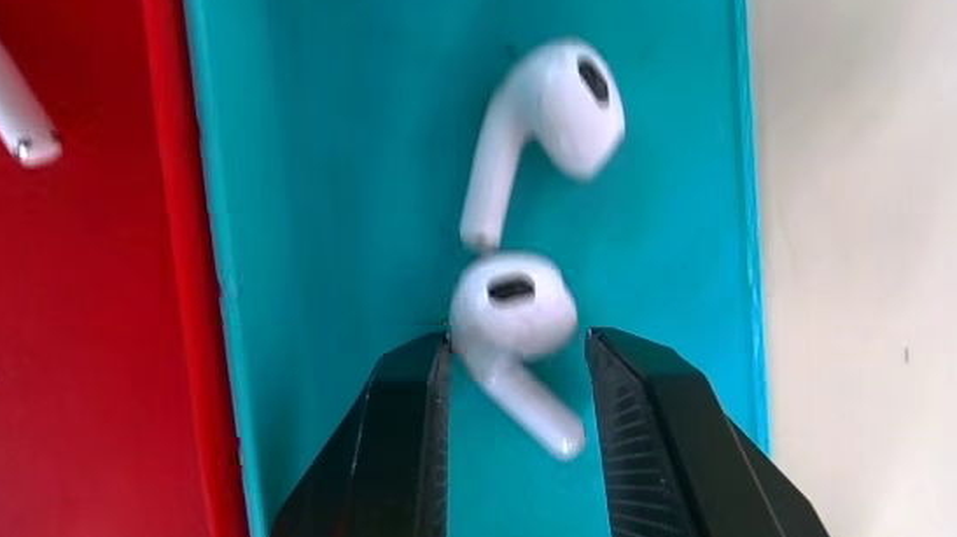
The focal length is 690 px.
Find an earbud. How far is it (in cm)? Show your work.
Position in the image: (558, 100)
Edge pixels: (469, 183), (613, 77)
Apparent size = √((613 − 469)² + (183 − 77)²) = 179 px
Actual size ≈ 2.6 cm
Depth = focal length × actual size / apparent size = 690 × 2.6 / 179 = 10.0 cm
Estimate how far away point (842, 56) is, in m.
0.124
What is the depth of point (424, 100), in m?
0.106
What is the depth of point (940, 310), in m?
0.135
